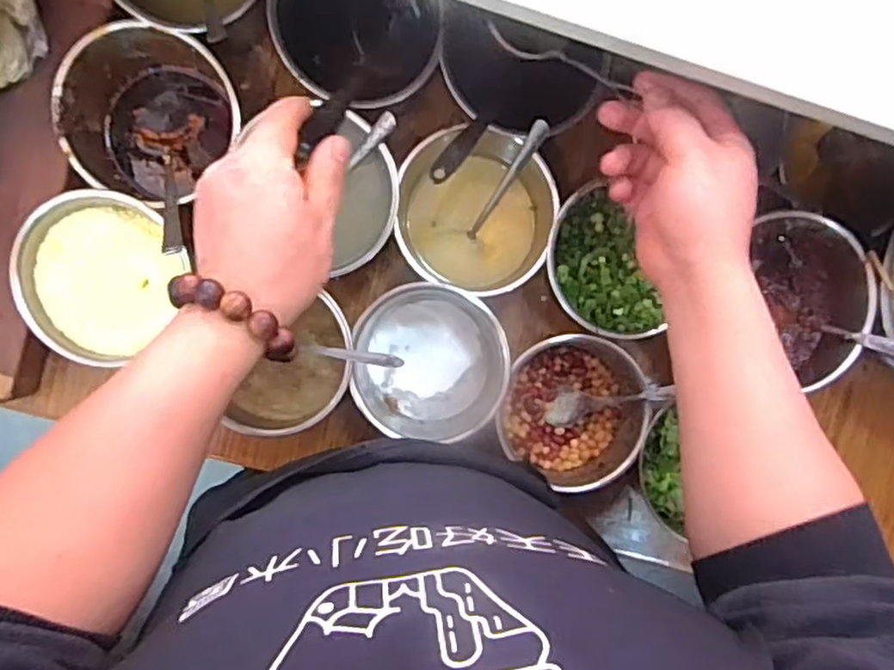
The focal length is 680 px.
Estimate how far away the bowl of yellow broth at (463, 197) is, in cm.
58.3
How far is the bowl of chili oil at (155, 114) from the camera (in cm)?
55.8
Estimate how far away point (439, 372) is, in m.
0.55
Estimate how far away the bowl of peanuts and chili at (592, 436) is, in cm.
61.3
